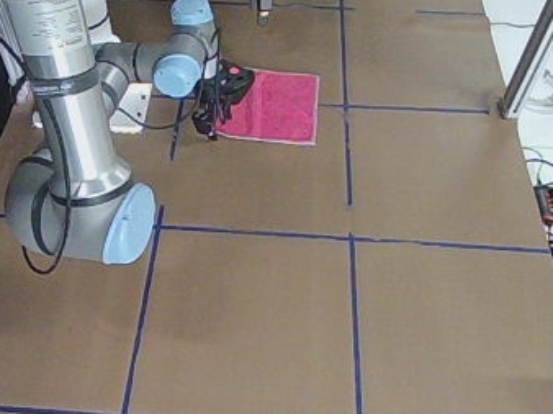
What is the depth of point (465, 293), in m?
1.166
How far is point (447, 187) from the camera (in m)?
1.319
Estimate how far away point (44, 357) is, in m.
1.088
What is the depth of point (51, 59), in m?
0.707
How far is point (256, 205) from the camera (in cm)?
128.9
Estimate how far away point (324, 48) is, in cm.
159.5
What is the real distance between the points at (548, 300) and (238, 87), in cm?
73.2
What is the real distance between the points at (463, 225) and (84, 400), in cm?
83.0
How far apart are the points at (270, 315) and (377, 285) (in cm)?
21.9
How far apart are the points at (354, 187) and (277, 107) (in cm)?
29.9
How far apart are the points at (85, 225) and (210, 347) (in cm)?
38.2
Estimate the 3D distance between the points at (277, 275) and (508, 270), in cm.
45.7
